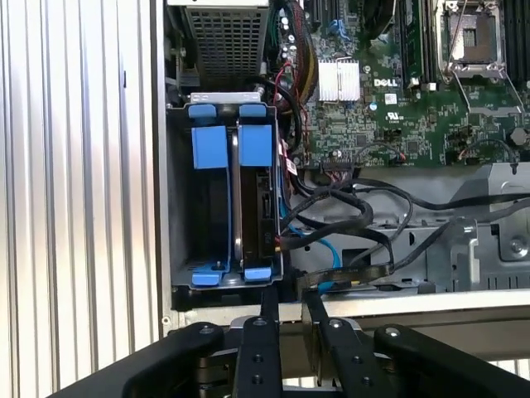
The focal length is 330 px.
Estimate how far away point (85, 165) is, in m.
0.344
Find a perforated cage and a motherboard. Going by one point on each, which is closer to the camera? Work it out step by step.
Perforated cage: pixel (228, 35), depth ≈ 23.4 cm
Motherboard: pixel (429, 101), depth ≈ 36.1 cm
Compare the depths: 23.4 < 36.1
Answer: perforated cage
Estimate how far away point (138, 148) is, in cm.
35.2
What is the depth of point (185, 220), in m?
0.265
